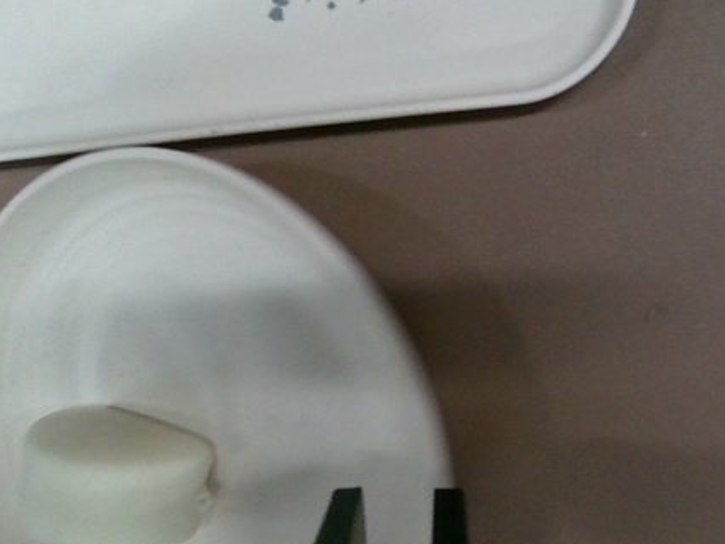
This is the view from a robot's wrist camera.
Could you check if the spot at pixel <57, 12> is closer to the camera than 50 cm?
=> Yes.
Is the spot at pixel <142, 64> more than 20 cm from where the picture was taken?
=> Yes.
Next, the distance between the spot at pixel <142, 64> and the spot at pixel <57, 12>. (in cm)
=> 4.2
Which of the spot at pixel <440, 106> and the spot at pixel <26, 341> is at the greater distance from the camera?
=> spot at pixel <26, 341>
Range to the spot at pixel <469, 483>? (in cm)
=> 21.4
